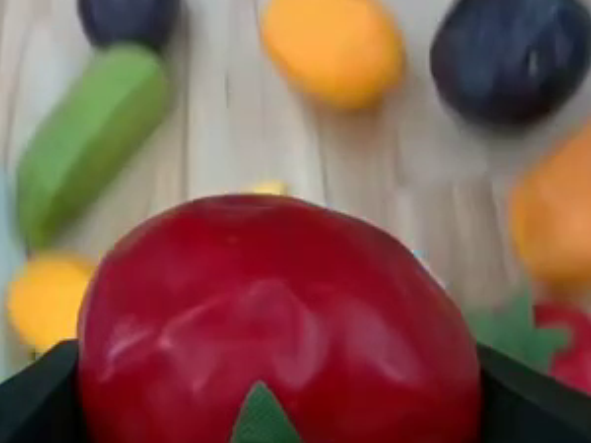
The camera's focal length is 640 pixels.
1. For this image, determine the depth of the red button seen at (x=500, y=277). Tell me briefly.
I can't spot any red button.
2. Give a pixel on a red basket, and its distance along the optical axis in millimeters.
I can't spot any red basket.
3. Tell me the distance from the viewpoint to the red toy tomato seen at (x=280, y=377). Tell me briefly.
It's about 76 mm away.
